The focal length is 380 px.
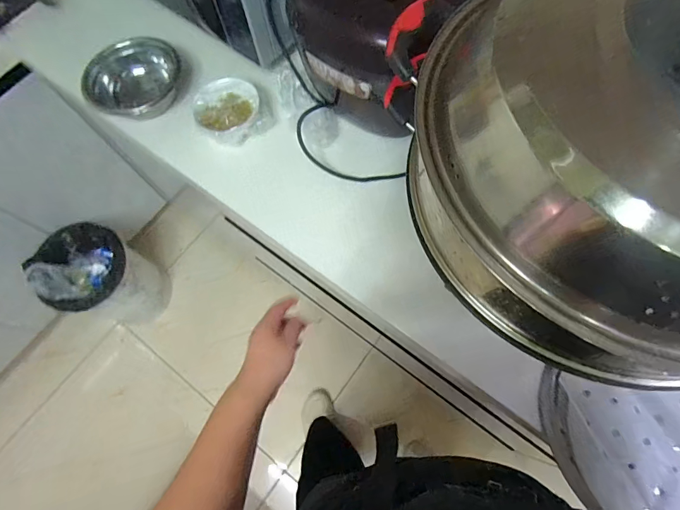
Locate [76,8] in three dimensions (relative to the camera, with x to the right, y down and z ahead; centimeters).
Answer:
(-59.3, -55.4, 85.8)

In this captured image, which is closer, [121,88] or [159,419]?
[121,88]

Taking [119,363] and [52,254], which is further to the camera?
[119,363]

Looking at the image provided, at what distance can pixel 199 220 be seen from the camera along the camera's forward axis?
4.858 feet

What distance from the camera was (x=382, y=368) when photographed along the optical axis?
1.32 m

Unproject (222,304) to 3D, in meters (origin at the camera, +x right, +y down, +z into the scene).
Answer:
(-0.477, 0.201, 1.545)

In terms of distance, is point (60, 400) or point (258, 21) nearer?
point (258, 21)

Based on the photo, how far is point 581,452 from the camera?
0.47 metres

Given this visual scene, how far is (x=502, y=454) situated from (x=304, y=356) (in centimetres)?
67.7

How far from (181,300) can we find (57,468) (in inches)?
25.77

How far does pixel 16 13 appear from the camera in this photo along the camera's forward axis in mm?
825

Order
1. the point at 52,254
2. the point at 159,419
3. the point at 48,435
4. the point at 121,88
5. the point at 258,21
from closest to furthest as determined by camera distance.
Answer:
the point at 258,21, the point at 121,88, the point at 52,254, the point at 48,435, the point at 159,419

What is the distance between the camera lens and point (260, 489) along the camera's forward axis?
1.19m

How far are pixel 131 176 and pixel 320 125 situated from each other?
1.04 metres

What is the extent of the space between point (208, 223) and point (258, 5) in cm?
101.6

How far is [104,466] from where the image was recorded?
4.319 feet

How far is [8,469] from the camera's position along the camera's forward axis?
4.010 ft

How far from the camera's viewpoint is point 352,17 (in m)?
0.50

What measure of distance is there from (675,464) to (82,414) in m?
1.58

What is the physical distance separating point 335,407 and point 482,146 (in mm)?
1189

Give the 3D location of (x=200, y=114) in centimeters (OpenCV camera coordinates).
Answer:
(-23.0, -23.2, 63.1)

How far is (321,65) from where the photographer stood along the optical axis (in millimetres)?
538

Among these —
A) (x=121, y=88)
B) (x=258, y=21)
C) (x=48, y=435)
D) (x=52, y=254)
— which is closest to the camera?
(x=258, y=21)
